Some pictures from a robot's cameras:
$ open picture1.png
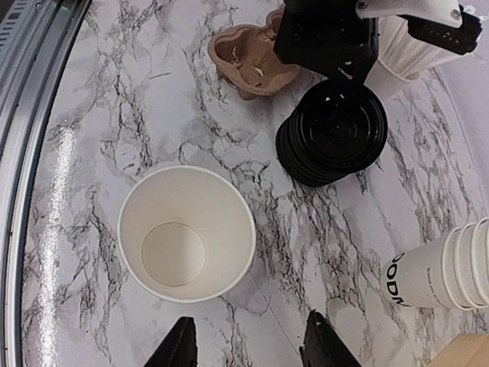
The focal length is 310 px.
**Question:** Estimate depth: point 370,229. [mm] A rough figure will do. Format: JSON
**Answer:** {"answer_mm": 365}

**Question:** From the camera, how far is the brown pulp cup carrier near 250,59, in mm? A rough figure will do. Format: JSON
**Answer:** {"answer_mm": 397}

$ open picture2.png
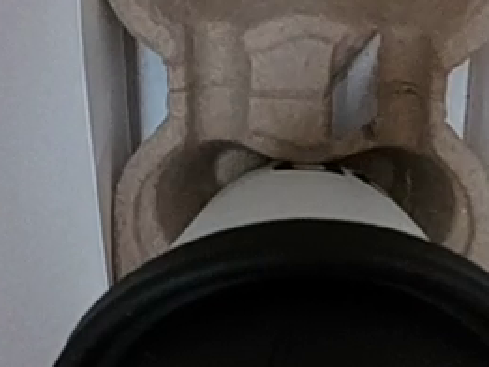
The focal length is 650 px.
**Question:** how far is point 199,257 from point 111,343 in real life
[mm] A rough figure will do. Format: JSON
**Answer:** {"answer_mm": 18}

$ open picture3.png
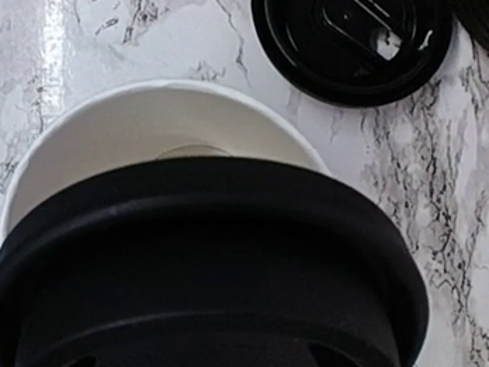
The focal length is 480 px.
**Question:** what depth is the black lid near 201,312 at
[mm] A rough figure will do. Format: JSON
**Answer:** {"answer_mm": 58}

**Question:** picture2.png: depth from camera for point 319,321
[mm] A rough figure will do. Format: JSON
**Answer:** {"answer_mm": 85}

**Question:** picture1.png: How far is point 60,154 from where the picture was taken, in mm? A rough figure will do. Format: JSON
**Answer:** {"answer_mm": 282}

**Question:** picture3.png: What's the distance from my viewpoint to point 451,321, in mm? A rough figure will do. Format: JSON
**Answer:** {"answer_mm": 230}

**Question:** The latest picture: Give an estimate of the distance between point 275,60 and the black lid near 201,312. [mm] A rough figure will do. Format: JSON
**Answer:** {"answer_mm": 155}

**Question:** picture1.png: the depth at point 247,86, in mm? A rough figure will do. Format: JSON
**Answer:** {"answer_mm": 326}

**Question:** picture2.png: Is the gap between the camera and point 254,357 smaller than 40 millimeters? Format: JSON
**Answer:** {"answer": false}

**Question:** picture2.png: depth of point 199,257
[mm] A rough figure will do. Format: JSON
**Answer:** {"answer_mm": 89}

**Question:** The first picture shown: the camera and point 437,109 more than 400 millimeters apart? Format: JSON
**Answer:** {"answer": true}

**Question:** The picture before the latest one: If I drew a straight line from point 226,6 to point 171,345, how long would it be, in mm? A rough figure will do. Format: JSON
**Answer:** {"answer_mm": 118}

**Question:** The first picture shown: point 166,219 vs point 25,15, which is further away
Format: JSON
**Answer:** {"answer": "point 25,15"}

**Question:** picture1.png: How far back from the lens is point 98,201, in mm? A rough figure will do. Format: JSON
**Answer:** {"answer_mm": 280}

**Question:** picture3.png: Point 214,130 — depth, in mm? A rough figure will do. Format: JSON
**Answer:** {"answer_mm": 206}

